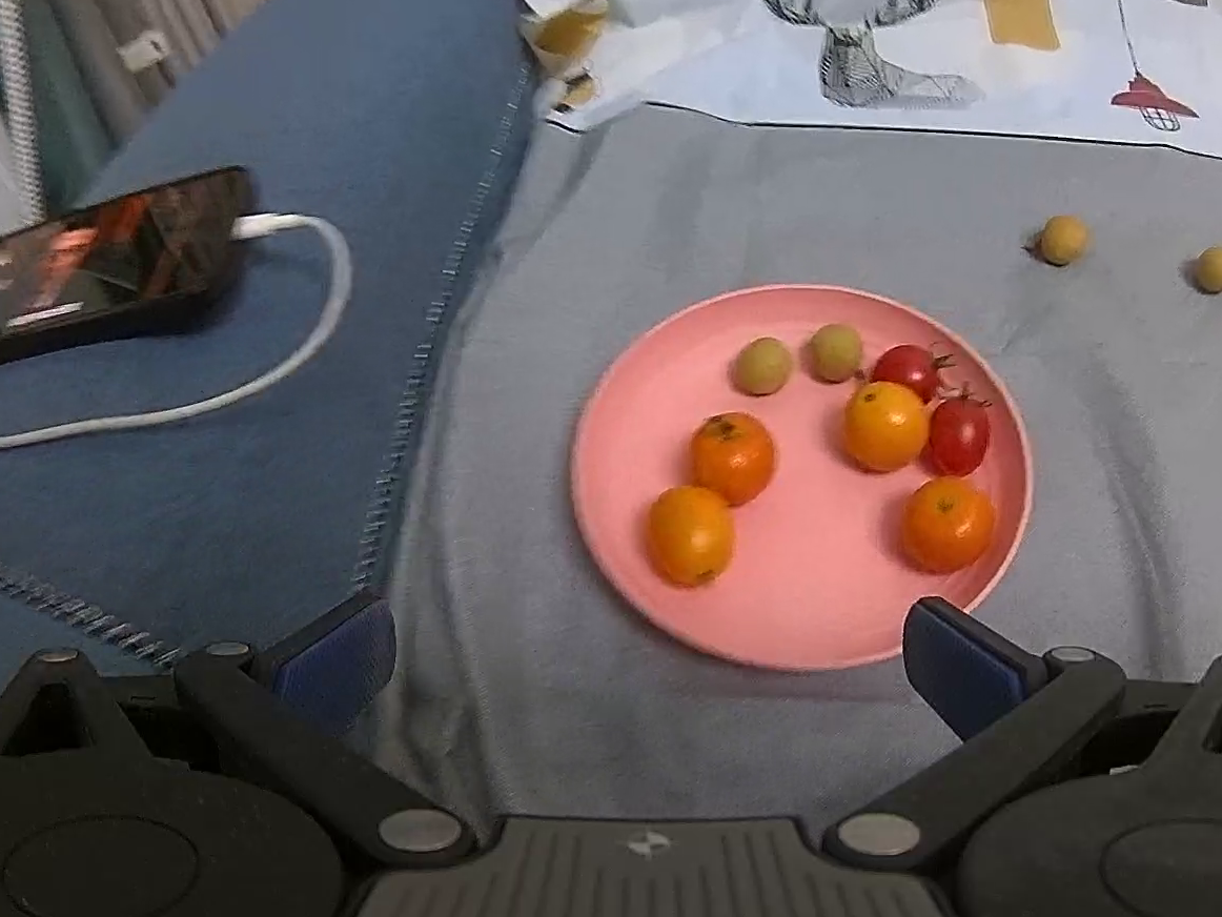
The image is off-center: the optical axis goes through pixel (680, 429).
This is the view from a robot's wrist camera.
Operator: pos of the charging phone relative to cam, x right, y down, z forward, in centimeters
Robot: (-19.2, -5.5, 23.9)
